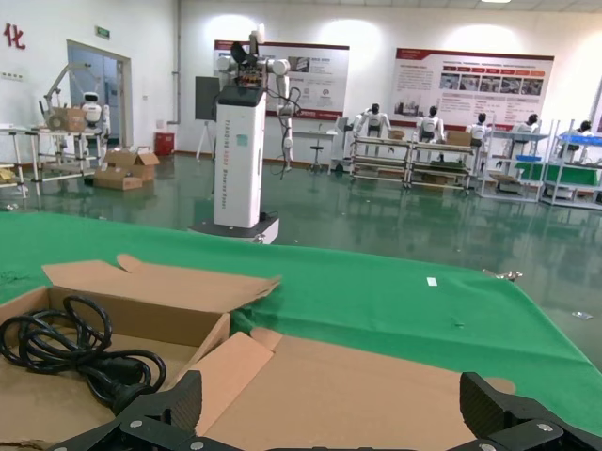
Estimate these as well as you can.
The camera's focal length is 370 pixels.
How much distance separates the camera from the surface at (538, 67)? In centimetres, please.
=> The surface at (538, 67) sits about 591.7 centimetres away.
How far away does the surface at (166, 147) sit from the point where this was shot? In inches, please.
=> 272.5 inches or so.
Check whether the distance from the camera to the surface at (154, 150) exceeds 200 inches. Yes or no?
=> Yes.
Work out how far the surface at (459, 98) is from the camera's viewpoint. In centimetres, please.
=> 622.9 centimetres or so.
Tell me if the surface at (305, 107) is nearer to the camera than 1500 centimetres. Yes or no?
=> Yes.
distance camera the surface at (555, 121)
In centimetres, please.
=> I'd say 581.3 centimetres.
